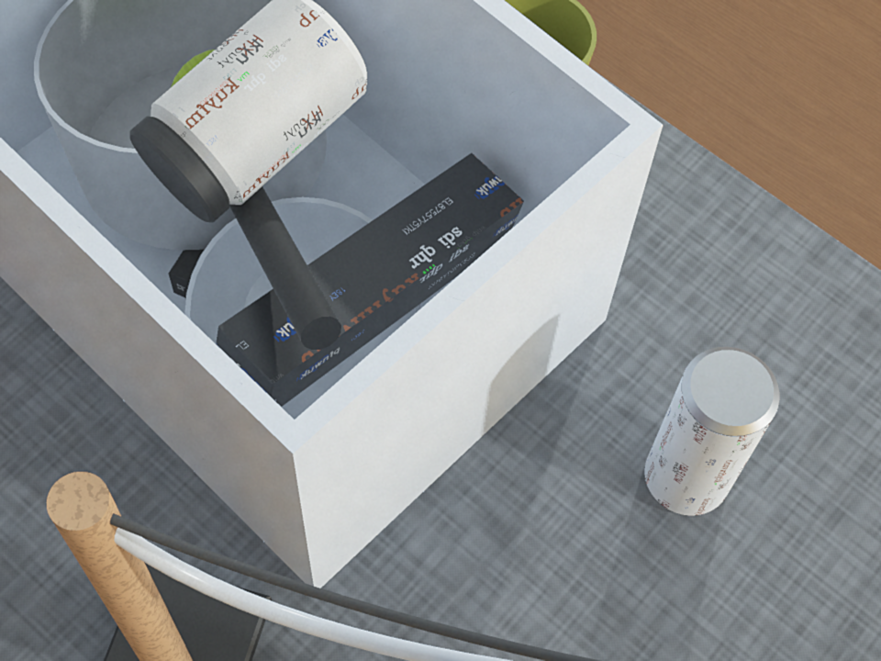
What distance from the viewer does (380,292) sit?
0.800 metres

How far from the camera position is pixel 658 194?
0.984m

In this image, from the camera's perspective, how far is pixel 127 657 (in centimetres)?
81.4

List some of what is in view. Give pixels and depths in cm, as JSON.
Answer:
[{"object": "can", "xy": [710, 430], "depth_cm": 76.4}, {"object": "box", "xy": [376, 276], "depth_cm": 80.5}]

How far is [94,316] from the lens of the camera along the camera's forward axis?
788 mm

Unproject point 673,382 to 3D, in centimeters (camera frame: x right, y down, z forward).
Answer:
(14.9, 3.3, 92.0)

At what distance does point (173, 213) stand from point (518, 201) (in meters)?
0.210

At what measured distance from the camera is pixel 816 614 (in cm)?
85.3

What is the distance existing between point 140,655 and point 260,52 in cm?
31.9

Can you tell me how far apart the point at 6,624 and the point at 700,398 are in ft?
1.377

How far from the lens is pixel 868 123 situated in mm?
1893

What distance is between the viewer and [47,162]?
0.976m

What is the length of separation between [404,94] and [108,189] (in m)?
0.194

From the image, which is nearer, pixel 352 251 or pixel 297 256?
pixel 297 256

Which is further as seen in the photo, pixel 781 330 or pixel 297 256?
pixel 781 330

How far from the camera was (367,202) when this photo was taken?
3.182 ft

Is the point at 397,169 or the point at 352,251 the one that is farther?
the point at 397,169

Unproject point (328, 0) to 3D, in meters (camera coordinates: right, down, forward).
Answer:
(-0.071, -0.208, 0.904)
